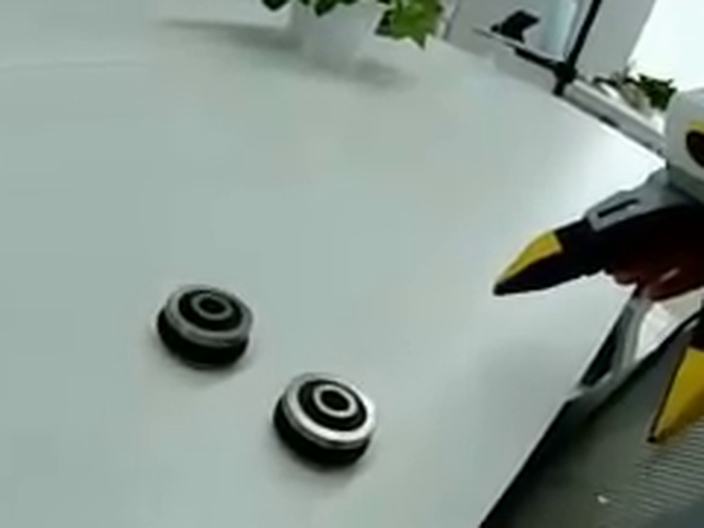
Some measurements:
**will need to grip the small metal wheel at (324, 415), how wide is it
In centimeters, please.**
4.1

